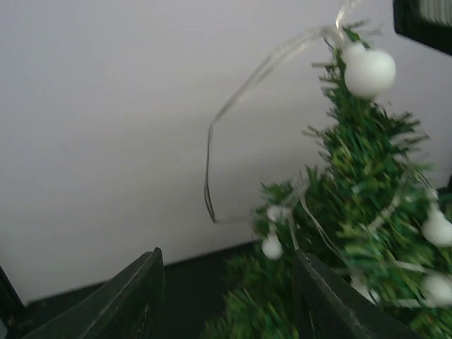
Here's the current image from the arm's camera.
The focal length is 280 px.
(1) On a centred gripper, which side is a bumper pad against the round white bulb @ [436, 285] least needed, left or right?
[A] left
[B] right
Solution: [A] left
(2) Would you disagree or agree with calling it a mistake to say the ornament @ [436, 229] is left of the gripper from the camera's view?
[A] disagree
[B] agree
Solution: [B] agree
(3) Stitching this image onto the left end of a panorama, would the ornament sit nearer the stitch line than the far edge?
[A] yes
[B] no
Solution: [A] yes
